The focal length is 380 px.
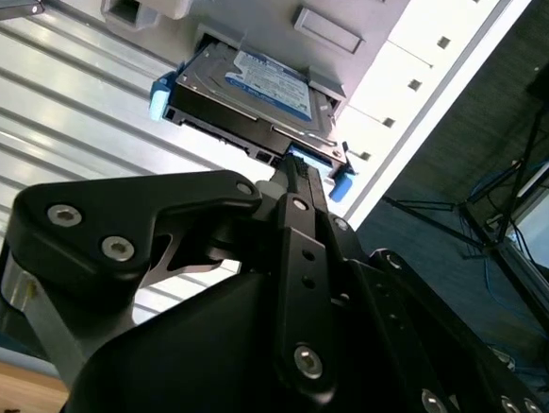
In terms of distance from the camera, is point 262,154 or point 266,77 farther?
point 266,77

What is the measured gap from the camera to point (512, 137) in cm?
118.3

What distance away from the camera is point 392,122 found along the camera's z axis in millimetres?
353

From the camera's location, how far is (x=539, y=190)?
3.857ft

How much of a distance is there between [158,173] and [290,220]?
31.8 cm

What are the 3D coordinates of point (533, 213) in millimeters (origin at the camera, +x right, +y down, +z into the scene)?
(828, 21, 1194)

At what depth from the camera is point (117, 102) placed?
1.141 feet

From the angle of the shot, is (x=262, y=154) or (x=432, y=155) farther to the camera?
(x=432, y=155)

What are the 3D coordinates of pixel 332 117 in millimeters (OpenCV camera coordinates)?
(40, -62, 261)

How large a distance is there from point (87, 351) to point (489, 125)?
1.33 meters

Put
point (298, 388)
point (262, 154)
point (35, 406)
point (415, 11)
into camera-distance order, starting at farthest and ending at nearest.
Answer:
point (35, 406) → point (415, 11) → point (262, 154) → point (298, 388)

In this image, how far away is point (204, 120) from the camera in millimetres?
196

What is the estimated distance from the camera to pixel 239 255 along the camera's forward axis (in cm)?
11.6

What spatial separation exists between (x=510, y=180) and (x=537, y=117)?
7.99 inches

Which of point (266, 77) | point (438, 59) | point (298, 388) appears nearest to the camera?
point (298, 388)

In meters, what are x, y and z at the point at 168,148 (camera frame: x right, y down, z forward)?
(-0.106, -0.058, 0.372)

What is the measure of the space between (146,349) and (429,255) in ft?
5.02

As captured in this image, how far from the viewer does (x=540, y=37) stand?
102.8 centimetres

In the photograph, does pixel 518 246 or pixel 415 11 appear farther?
pixel 518 246

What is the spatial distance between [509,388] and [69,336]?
96 millimetres

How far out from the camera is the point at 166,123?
1.176ft

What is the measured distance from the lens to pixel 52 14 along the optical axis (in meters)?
0.31

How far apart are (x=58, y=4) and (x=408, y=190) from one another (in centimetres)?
118.3
